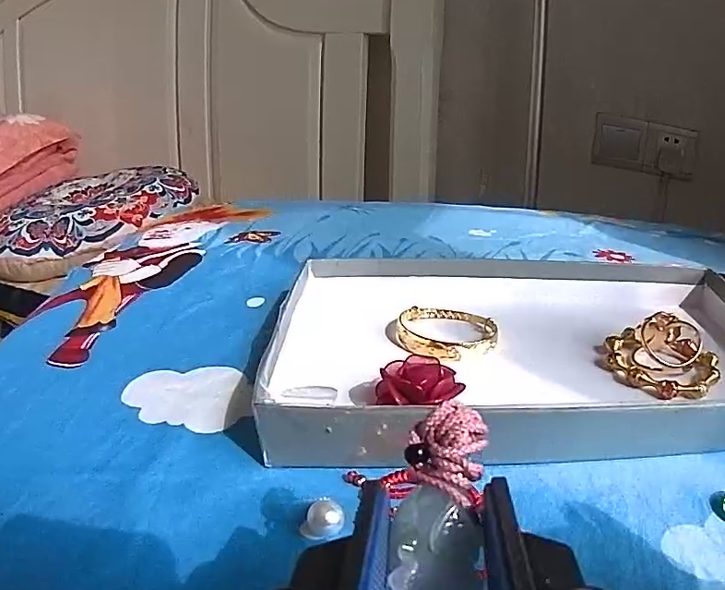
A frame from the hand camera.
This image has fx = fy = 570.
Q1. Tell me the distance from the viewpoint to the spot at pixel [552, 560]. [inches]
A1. Approximately 3.4 in.

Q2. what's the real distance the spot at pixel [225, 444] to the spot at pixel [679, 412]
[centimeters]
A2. That's roughly 20.3 cm.

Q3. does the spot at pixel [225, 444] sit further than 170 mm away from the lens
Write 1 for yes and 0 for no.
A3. 1

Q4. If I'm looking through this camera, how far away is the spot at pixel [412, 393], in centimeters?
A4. Approximately 25.0 cm.

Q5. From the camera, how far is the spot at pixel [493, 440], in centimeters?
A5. Around 22.2 cm.

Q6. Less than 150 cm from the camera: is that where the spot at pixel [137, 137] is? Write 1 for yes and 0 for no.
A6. 1

